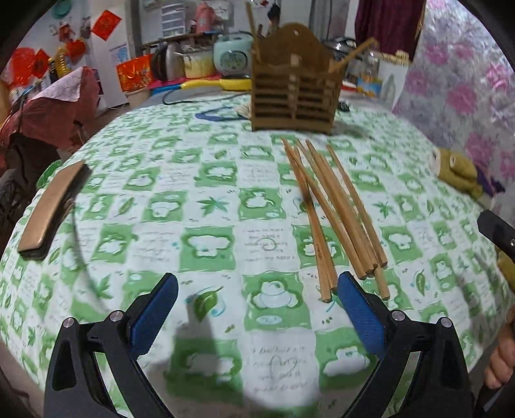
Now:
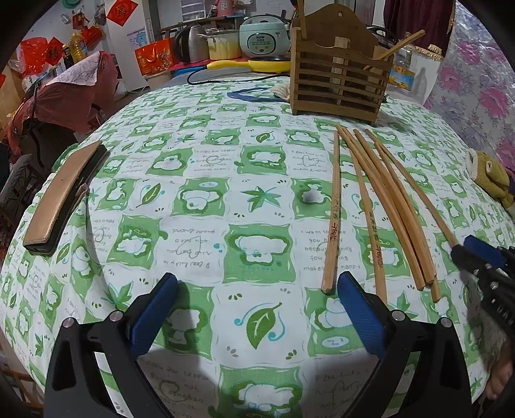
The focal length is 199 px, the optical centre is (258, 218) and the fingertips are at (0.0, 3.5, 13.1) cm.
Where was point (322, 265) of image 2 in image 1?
[259, 256]
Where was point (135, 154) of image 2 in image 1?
[114, 173]
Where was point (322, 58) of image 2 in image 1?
[276, 77]
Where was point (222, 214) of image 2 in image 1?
[180, 220]
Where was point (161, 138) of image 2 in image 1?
[136, 158]
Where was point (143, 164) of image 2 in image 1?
[120, 181]
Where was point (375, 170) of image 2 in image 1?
[319, 175]
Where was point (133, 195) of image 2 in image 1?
[112, 207]
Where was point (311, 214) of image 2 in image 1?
[253, 216]
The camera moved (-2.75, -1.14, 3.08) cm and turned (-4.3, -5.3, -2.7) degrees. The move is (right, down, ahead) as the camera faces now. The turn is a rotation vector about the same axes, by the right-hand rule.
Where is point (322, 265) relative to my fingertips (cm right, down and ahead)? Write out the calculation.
Same point in image 1: (259, 256)
Lens distortion: too large to triangulate
Depth by eye ~ 11.9 cm
Right of the camera ~ 4.1 cm
Down from the camera ~ 3.0 cm
Offset = (right, down, depth) - fingertips = (4.1, 3.0, 11.9) - (0.0, 3.5, 13.1) = (4.1, -0.5, -1.2) cm
Between the fingers? maybe
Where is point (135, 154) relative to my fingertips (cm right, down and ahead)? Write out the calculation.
Same point in image 1: (114, 173)
Lens distortion: too large to triangulate
Depth by eye ~ 20.0 cm
Right of the camera ~ -15.0 cm
Down from the camera ~ -7.8 cm
Offset = (right, down, depth) - fingertips = (-15.0, -7.8, 20.0) - (0.0, 3.5, 13.1) = (-15.0, -11.3, 6.9) cm
Between the fingers? no
